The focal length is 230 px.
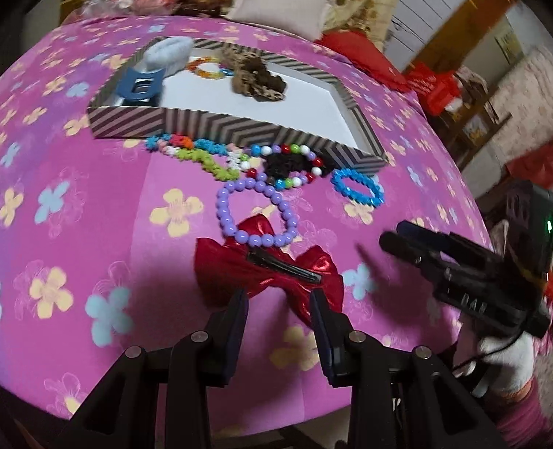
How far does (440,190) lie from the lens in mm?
378

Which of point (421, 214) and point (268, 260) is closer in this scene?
point (268, 260)

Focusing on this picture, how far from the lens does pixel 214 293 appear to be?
13.7cm

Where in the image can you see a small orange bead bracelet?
(206, 67)

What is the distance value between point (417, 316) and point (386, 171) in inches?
8.30

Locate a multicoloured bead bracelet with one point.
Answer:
(290, 166)

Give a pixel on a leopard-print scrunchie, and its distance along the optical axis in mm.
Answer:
(257, 76), 251 mm

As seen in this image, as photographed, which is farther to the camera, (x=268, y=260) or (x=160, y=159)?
(x=160, y=159)

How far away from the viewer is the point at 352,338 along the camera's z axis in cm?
7.2

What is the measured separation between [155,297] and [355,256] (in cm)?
17.2

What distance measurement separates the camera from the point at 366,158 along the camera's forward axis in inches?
9.23

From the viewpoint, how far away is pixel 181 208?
0.160m

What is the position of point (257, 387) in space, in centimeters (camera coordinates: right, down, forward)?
(-1.3, 10.6, 11.9)

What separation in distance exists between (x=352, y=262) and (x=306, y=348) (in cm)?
9.0

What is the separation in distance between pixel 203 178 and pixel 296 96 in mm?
221

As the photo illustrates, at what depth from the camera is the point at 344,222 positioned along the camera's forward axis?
215mm

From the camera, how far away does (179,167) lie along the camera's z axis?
0.575 feet

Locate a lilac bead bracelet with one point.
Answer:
(256, 212)

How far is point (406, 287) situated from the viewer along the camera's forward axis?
8.27 inches

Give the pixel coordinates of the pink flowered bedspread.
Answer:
[78, 210]

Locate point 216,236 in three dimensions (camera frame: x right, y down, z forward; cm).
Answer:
(-4.4, 0.9, 16.0)

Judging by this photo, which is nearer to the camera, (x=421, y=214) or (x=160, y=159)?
(x=160, y=159)

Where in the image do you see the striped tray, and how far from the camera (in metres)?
[221,124], 0.176 metres
